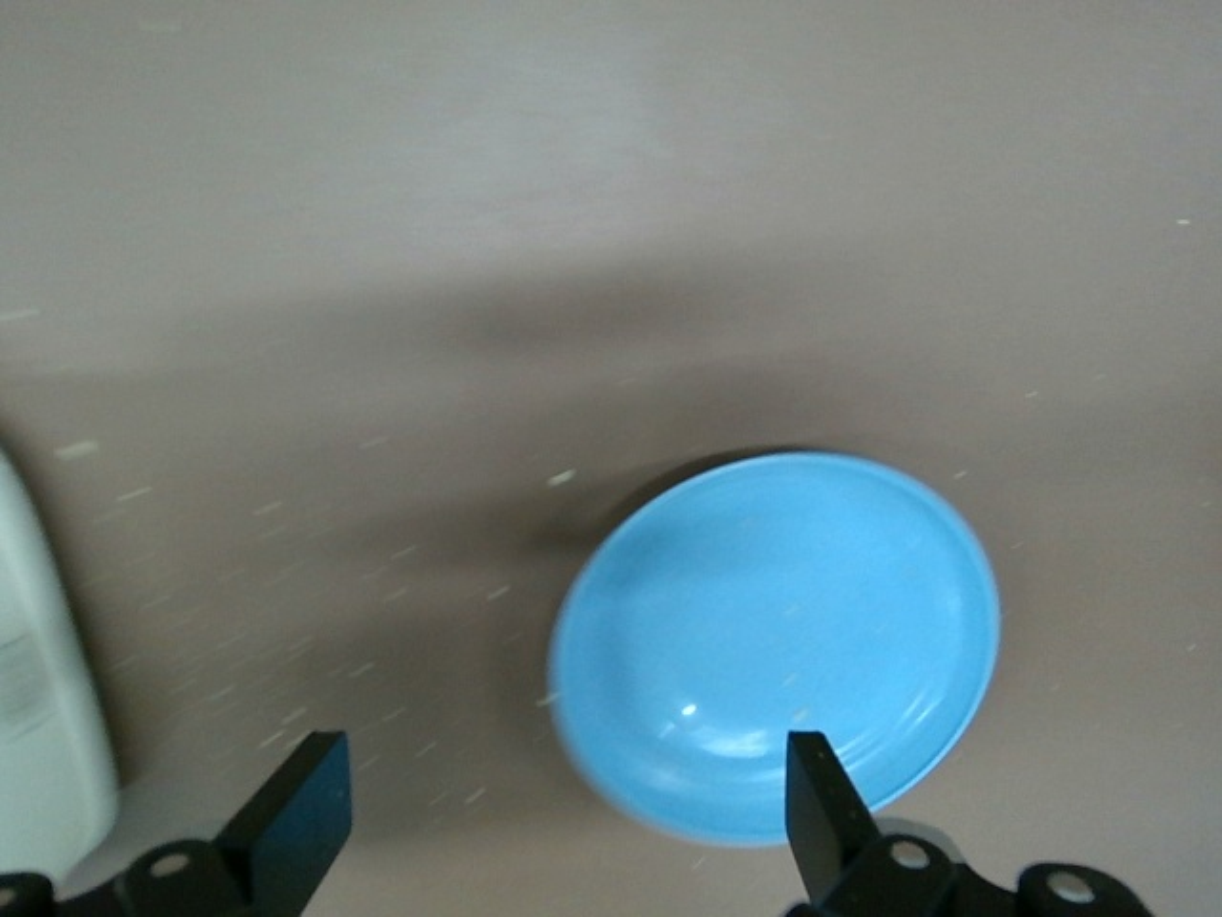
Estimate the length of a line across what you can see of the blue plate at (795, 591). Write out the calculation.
True size ≈ 20.3 cm
Edges: (555, 723), (989, 570)
Size in the image = sqrt((989 - 555)^2 + (723 - 570)^2) = 460 px
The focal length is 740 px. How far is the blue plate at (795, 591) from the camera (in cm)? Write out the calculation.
Distance = focal length * true size / size in the image = 740 * 20.3 / 460 = 32.7 cm
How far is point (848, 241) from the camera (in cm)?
29.6
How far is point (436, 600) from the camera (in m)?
0.332
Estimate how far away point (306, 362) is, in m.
0.295
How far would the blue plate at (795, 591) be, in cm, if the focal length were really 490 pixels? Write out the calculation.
Distance = focal length * true size / size in the image = 490 * 20.3 / 460 = 21.6 cm
